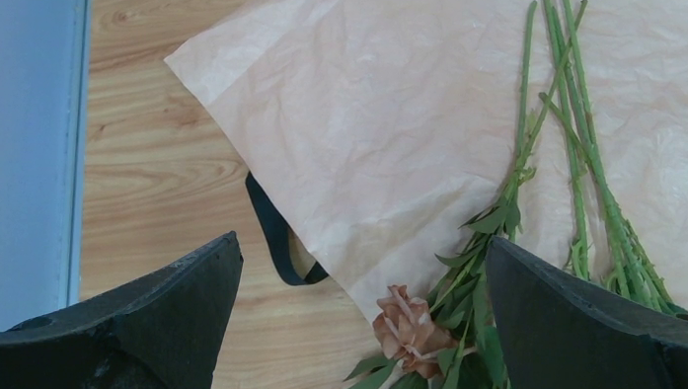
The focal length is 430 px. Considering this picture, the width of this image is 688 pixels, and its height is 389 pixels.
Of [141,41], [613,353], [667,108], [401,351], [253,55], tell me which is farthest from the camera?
[141,41]

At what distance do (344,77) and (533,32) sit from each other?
0.576ft

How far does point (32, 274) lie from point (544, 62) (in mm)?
514

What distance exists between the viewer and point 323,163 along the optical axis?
36.1cm

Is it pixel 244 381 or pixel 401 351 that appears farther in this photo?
pixel 244 381

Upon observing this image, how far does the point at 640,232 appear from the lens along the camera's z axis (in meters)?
0.322

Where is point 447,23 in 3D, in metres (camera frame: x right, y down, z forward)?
(0.096, -0.158, 0.387)

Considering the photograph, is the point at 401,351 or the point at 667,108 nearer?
the point at 401,351

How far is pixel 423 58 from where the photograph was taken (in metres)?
0.382

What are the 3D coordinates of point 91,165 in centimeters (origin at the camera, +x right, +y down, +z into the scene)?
(-24.3, -2.8, 42.2)

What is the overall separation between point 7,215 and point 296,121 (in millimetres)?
278

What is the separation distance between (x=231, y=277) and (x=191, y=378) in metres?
0.037

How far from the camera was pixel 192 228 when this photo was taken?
39.0 cm

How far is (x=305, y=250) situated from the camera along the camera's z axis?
14.40 inches

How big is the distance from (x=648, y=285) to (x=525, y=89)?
180 millimetres

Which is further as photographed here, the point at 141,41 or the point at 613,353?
the point at 141,41

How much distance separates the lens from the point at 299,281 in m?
0.357

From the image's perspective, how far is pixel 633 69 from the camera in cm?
35.0

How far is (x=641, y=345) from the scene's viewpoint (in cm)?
6.5

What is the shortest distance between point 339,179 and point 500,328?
236 mm

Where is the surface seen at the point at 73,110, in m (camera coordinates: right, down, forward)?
(-0.285, -0.089, 0.463)

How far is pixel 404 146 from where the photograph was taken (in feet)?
1.176

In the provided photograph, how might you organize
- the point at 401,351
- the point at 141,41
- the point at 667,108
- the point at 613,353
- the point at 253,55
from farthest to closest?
the point at 141,41 → the point at 253,55 → the point at 667,108 → the point at 401,351 → the point at 613,353
